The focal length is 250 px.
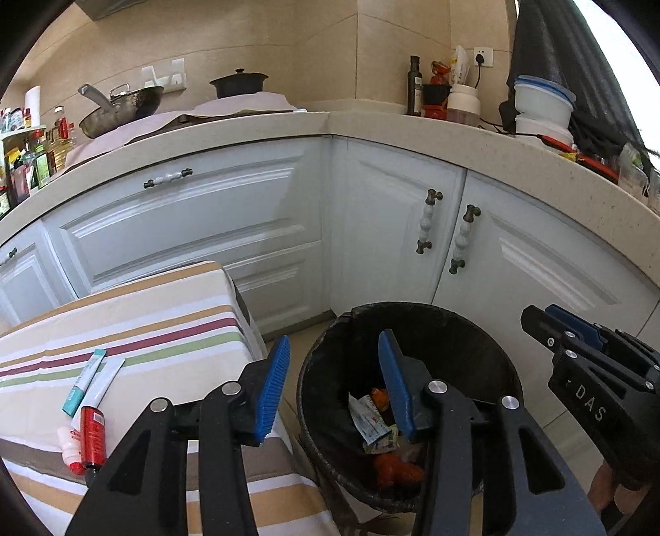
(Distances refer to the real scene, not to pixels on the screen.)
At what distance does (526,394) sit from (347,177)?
2.008ft

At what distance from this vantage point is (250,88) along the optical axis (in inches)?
23.85

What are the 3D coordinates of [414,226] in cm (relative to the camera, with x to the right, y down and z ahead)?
(15.3, -9.4, 45.5)

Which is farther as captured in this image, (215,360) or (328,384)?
(328,384)

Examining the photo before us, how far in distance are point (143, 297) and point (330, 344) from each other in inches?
9.72

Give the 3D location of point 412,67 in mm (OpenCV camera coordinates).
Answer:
(252, -669, 572)

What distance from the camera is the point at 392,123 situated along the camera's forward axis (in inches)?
14.85

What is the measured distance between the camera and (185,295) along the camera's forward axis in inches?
10.06

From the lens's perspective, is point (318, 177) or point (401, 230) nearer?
point (401, 230)

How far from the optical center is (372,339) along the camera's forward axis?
35.8 centimetres

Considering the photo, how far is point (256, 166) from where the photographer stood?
548mm

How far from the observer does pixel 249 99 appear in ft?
1.79

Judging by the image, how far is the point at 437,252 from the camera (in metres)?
0.42

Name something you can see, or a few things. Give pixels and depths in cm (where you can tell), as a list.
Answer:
- round black trash bin [486, 350]: 29.2 cm
- striped table [136, 322]: 21.4 cm
- white tube [98, 384]
- red tube [93, 441]

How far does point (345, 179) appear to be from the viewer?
609 millimetres

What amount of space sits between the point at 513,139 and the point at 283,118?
1.575ft

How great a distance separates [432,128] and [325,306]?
74.1 cm

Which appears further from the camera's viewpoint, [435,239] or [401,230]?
[401,230]
